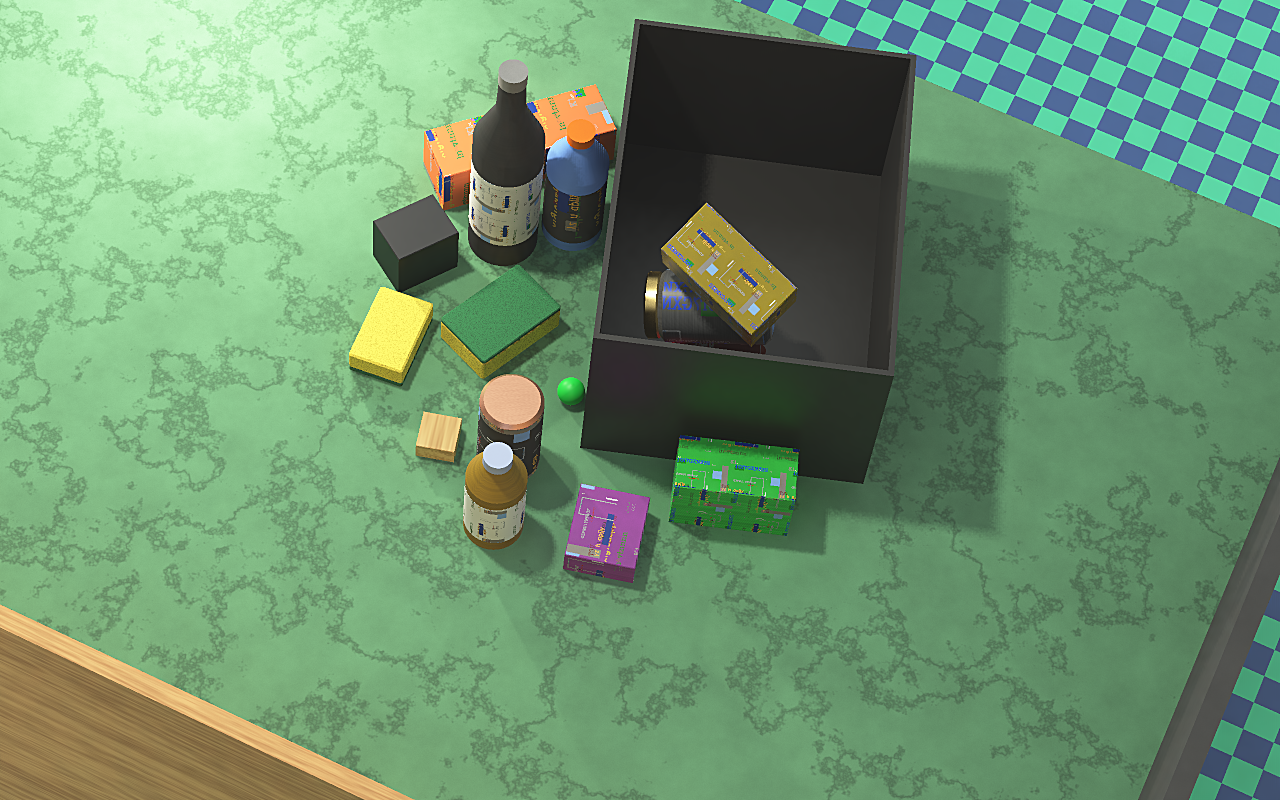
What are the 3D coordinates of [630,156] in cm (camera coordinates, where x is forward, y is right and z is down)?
(337.6, -1.1, -27.1)

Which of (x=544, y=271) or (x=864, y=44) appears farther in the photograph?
(x=864, y=44)

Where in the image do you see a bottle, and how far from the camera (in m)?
(575, 188), 3.207 m

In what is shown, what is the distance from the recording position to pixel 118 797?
9.822ft

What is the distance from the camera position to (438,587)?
3.089m

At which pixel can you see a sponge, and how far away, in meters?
(500, 321), 3.212 meters

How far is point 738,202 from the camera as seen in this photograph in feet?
11.008

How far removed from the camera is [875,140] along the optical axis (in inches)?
131.17

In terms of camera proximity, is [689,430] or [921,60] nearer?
[689,430]

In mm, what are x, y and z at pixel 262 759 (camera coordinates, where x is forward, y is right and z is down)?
(2737, -341, 324)

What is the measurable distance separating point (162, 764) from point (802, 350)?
2.763 feet

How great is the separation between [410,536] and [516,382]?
197 mm

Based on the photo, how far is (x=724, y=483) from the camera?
3.088 meters

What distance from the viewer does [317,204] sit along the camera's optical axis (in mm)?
3316

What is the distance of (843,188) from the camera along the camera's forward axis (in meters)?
3.376

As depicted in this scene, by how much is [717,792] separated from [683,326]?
1.596ft

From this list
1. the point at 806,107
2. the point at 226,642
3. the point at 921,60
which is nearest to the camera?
the point at 226,642

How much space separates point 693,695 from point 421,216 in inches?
23.64

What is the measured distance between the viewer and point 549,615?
3082mm
